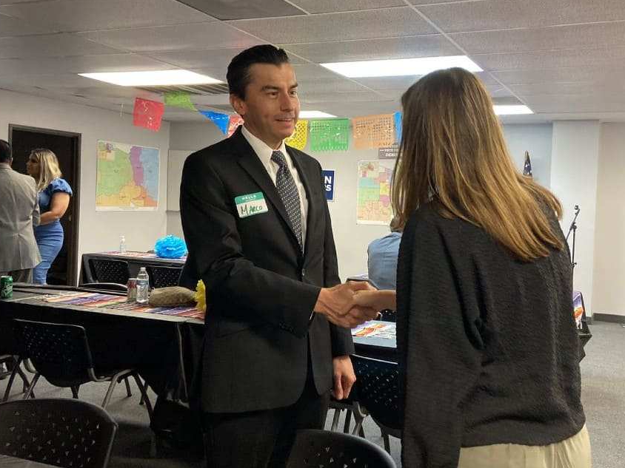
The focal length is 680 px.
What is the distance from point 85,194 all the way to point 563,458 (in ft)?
28.7

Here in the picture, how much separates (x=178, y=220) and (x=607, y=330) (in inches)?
254

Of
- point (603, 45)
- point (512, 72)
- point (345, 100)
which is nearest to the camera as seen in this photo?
point (603, 45)

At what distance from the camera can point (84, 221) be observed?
9162 millimetres

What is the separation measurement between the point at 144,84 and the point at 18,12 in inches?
102

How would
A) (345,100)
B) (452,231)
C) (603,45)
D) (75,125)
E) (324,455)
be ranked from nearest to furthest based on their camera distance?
(452,231) → (324,455) → (603,45) → (345,100) → (75,125)

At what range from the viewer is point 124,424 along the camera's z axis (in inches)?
164

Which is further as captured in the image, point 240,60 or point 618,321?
point 618,321

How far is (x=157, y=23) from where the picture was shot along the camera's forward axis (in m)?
4.55

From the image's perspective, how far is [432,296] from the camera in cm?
108

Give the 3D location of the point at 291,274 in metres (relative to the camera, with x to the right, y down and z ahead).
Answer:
(-0.05, 0.10, 1.72)

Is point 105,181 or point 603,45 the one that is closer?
point 603,45

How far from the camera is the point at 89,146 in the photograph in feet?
30.2

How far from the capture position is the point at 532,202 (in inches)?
44.8

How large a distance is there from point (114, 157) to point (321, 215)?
27.2 ft

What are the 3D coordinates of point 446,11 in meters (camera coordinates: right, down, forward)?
(0.77, -1.27, 3.87)

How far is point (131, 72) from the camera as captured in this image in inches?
252

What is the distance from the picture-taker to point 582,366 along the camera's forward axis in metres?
5.71

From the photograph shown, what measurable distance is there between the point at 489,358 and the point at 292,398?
27.3 inches

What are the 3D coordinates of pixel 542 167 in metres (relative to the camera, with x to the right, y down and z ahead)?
(2.96, -0.86, 8.56)

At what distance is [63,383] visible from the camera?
359 cm

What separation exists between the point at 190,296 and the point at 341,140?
343cm

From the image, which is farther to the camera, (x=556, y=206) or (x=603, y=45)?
(x=603, y=45)
